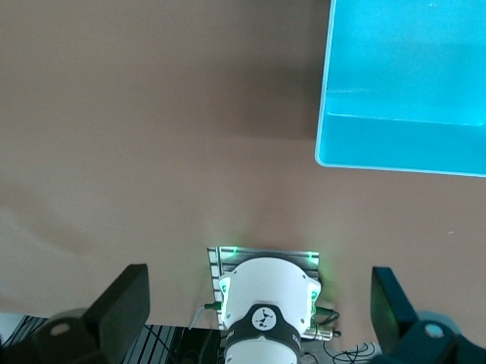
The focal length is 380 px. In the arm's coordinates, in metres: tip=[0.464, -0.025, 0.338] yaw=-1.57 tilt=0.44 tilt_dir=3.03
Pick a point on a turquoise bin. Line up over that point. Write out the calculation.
Turquoise bin: pixel (465, 5)
Going straight down, the gripper lands at: (291, 40)
Error right in the picture ≈ 0.195 m
Error up in the picture ≈ 0.042 m
Picture right, in the arm's axes = (cos(yaw), sin(yaw)) = (cos(-1.57), sin(-1.57)) = (0.001, -1.000)
Picture up, in the arm's axes = (-sin(yaw), cos(yaw)) = (1.000, 0.001)
Move = error right × picture right + error up × picture up = 0.195 × (0.001, -1.000) + 0.042 × (1.000, 0.001) = (0.042, -0.195) m
Target = tip + move = (0.464, -0.025) + (0.042, -0.195) = (0.506, -0.220) m
Distance to move = √(0.042² + (-0.195)²) = 0.199 m
Lined up to begin with (within 0.02 m)? 0.199 ≥ 0.02, so no
